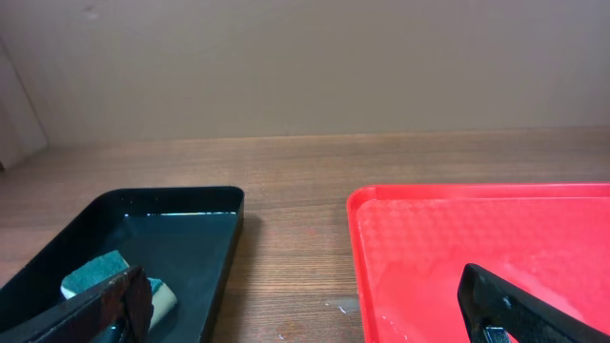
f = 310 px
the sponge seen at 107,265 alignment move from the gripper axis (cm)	18.7 left and 13.4 down
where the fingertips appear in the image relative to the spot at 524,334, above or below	above
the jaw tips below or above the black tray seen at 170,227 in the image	below
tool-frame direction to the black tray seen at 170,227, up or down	down
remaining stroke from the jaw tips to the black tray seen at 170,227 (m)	0.241
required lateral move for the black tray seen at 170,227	left
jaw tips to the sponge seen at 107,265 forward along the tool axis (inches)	5.9
